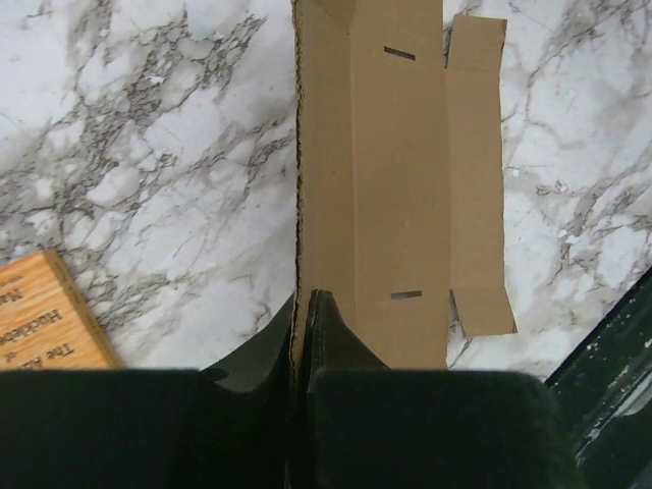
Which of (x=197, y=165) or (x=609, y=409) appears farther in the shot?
(x=609, y=409)

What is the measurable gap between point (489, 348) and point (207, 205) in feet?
0.85

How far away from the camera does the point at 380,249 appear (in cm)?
28.1

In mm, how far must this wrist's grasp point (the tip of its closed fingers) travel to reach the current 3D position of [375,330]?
138

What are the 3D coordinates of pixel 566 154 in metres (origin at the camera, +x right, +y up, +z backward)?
(0.201, 0.081, -0.335)

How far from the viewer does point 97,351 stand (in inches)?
10.96

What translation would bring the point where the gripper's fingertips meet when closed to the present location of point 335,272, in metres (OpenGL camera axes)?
(0.011, 0.004, -0.107)

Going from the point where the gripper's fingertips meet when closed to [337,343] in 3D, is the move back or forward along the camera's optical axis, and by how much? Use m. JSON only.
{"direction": "back", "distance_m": 0.057}

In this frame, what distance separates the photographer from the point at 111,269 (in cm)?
29.4

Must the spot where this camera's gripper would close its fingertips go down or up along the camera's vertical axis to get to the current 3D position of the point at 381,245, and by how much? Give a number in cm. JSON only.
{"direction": "up", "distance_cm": 2.2}

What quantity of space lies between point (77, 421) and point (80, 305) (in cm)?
29.9

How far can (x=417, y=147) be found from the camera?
296 millimetres

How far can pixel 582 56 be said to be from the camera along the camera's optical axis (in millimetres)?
330

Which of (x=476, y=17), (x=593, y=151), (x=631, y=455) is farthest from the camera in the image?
(x=631, y=455)

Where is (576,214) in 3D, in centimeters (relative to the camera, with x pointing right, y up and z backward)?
(21.1, 3.0, -34.0)

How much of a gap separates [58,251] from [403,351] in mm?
262

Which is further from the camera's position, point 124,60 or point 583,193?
point 583,193

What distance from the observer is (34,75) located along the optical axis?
0.912 ft

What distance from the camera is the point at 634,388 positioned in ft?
1.18

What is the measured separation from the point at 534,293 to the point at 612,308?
80 mm

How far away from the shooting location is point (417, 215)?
0.973 ft

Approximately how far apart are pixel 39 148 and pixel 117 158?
0.05 meters

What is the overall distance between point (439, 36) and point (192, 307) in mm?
281

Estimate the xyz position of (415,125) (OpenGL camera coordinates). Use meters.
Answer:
(0.063, 0.092, -0.295)

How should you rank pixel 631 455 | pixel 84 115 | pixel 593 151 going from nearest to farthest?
pixel 84 115, pixel 593 151, pixel 631 455

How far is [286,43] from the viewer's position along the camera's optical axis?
0.980 ft

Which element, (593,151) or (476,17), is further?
(593,151)
